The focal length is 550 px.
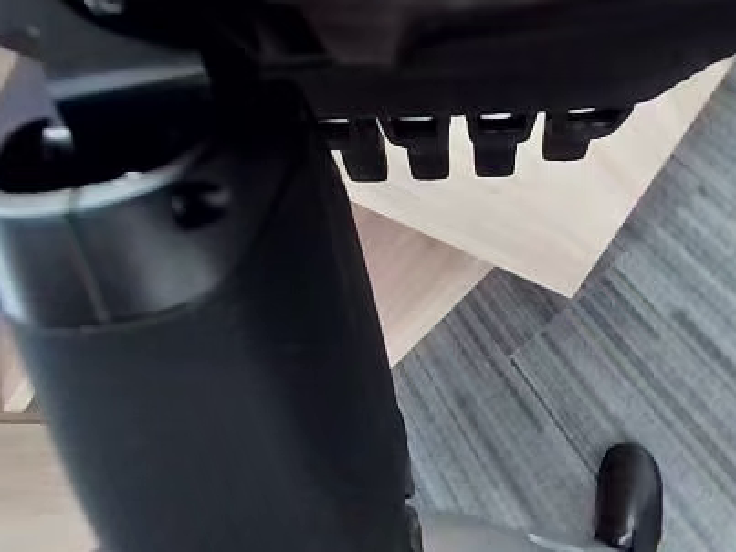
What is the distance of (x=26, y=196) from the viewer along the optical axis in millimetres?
51

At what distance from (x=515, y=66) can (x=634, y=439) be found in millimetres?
653

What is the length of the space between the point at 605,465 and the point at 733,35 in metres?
0.657

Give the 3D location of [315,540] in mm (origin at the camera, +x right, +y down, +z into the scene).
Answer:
(-6, 32, 69)

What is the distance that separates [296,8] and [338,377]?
4.0 cm

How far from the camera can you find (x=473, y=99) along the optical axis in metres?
0.071

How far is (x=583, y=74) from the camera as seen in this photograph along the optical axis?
62mm

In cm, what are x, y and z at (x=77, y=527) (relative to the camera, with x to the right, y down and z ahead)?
(-28.1, 24.5, 58.4)

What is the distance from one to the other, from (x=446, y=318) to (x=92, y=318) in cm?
77.7

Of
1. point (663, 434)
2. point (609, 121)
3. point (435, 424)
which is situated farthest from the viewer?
point (435, 424)

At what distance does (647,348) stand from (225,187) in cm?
66.3

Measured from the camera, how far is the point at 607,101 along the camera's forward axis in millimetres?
69

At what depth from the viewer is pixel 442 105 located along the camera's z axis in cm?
7.3

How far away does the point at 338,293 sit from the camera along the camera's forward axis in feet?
0.214

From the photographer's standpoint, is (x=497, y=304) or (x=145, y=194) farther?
(x=497, y=304)

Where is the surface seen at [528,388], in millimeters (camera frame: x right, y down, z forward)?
(210, 147, 707)

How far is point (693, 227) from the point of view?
23.88 inches

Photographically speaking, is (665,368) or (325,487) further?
(665,368)

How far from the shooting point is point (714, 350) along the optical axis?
1.867 ft

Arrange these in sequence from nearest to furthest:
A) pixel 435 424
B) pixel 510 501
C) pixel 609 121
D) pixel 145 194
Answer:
pixel 145 194 → pixel 609 121 → pixel 510 501 → pixel 435 424

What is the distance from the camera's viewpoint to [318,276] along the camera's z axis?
0.062 meters

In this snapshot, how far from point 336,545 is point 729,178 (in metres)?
0.682

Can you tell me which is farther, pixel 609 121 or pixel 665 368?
pixel 665 368
